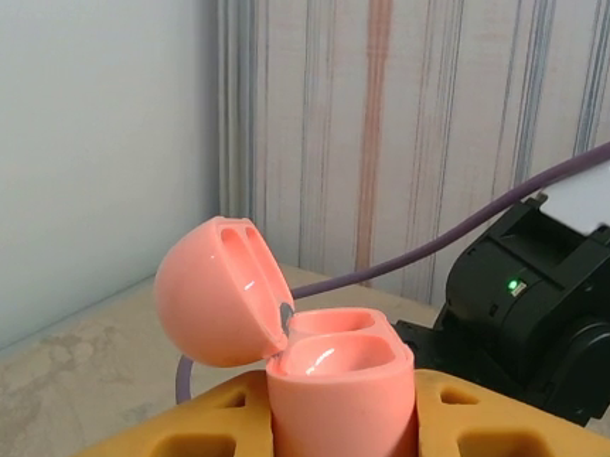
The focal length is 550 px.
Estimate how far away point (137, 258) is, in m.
0.91
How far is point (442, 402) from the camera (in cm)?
8.2
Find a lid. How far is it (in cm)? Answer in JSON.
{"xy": [224, 296], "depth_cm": 7.4}
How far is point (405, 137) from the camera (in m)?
0.82
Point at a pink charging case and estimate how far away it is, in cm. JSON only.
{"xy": [327, 413], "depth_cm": 7.0}
